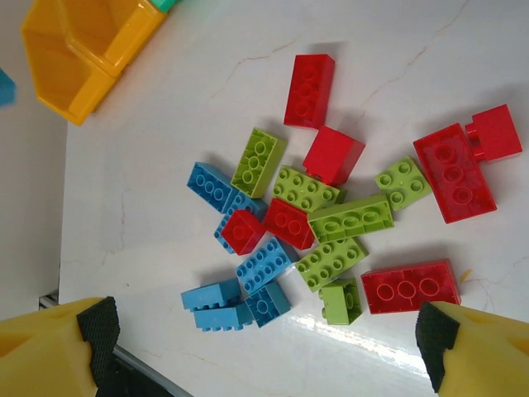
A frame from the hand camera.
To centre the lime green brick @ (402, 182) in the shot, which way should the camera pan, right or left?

Right

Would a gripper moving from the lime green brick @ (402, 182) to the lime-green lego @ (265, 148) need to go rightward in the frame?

No

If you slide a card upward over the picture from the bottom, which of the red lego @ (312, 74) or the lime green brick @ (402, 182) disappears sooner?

The lime green brick

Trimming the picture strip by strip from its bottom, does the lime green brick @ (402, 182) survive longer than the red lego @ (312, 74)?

No

